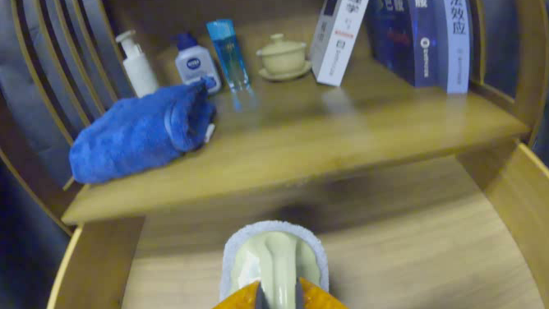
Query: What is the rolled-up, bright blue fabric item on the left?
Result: A blue towel
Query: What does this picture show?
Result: A gripper with orange fingers holds a pale green object over an open wooden drawer, below a shelf with bottles, books and a blue towel.
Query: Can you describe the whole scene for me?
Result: A wooden surface holds a rolled blue cloth, several toiletry bottles, a small lidded cup and some upright books. Below it is an open wooden drawer, where a pale green item with a fuzzy grey-white edge is held between orange gripper tips. Dark panels with curved wooden strips are visible at the sides.
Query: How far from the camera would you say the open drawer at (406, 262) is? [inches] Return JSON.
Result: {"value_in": 9.1}
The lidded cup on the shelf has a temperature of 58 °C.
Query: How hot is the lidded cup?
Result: The lidded cup is at 58 °C.
